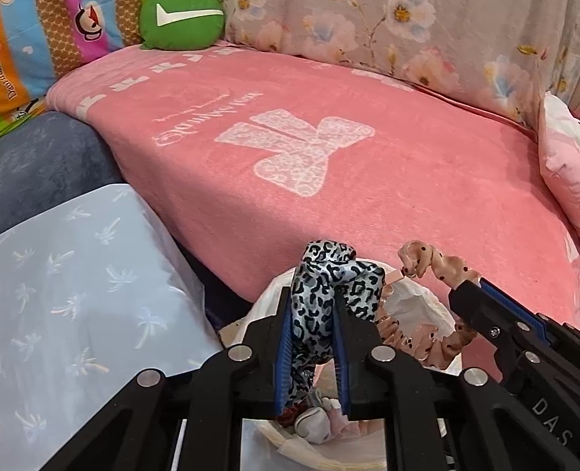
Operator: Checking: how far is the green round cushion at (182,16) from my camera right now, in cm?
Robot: 86.4cm.
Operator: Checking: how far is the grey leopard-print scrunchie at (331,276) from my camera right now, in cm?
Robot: 11.1cm.
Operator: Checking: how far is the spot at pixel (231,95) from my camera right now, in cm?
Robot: 63.1cm.
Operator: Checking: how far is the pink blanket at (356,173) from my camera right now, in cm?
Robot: 46.0cm.
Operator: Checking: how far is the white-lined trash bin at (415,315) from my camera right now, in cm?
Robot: 35.2cm.
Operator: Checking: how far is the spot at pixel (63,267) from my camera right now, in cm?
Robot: 33.7cm.
